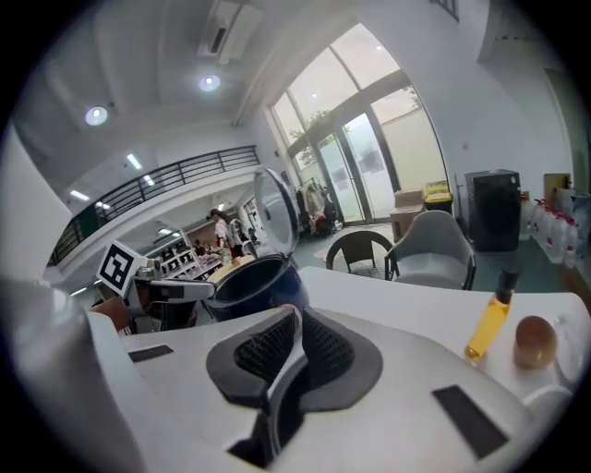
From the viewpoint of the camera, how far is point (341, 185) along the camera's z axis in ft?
14.127

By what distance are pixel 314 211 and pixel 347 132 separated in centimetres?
268.2

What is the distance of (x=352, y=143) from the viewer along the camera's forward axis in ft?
11.006

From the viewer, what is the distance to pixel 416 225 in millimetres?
912

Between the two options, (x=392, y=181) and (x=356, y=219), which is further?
(x=356, y=219)

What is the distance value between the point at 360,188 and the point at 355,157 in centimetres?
92.3

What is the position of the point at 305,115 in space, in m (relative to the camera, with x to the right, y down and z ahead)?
(0.261, -4.245, 3.848)

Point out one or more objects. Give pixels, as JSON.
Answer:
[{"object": "yellow bottle", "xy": [488, 328]}, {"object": "small brown bowl", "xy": [535, 341]}]

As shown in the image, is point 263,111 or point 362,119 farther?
point 263,111

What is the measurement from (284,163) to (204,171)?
10.878 feet

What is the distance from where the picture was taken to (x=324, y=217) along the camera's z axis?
4.732 metres

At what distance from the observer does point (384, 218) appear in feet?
12.109

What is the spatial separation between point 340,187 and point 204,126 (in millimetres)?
6358

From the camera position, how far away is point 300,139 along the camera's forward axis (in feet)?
14.668

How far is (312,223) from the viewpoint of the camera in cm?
519.2

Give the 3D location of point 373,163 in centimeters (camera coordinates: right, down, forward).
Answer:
(204.6, -206.6, 323.7)

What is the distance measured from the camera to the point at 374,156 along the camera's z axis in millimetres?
3115

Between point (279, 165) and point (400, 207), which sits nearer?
point (400, 207)
